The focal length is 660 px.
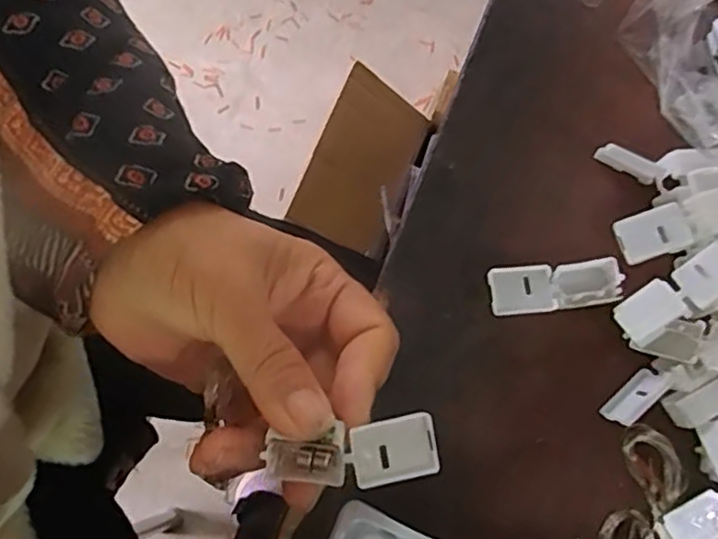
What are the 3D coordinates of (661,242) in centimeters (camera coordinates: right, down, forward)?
(12.6, -1.1, 27.9)

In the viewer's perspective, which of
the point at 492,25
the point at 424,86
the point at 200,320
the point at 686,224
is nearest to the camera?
the point at 200,320

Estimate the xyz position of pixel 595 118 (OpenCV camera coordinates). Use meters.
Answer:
(0.109, -0.070, 0.307)

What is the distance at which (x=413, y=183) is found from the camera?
0.838 meters

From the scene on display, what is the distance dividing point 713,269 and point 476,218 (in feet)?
0.318

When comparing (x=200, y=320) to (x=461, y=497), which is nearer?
(x=200, y=320)

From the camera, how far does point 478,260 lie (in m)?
0.290

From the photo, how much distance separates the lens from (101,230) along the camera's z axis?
0.229 meters

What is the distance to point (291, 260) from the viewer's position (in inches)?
9.66

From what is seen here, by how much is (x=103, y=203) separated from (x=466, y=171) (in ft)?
0.512

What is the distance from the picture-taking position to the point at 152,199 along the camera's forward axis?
23.0cm

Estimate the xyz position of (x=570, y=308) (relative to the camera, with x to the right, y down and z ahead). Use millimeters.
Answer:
(90, 17, 285)

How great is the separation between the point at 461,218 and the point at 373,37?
878 millimetres

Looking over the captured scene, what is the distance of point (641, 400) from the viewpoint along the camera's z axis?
0.273m

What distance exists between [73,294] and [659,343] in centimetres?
23.6

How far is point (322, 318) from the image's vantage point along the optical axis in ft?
0.809

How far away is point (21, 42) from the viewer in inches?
10.15

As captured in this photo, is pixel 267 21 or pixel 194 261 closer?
pixel 194 261

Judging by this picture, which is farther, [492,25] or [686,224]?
[492,25]

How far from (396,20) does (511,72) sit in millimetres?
852

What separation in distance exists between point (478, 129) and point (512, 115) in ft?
0.057

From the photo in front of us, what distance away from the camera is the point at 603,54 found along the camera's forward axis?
31.2 centimetres

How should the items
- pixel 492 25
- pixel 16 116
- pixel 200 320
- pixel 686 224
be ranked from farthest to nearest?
pixel 492 25 → pixel 686 224 → pixel 16 116 → pixel 200 320
